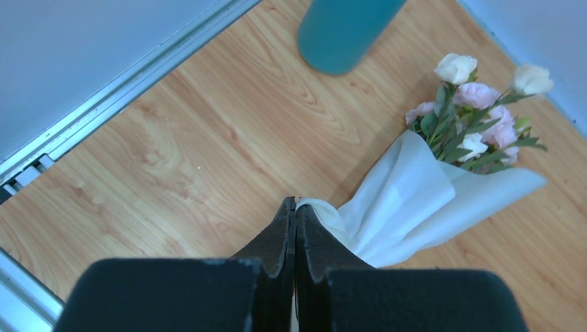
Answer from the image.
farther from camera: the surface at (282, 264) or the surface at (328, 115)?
the surface at (328, 115)
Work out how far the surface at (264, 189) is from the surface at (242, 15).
roughly 247 millimeters
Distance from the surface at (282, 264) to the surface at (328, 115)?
roughly 366 millimeters
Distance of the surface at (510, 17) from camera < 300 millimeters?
no
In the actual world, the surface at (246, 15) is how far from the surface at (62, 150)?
roughly 291 millimeters
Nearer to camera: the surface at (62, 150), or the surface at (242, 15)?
the surface at (62, 150)
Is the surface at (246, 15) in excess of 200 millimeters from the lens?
yes
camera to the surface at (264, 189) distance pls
roughly 383 millimeters
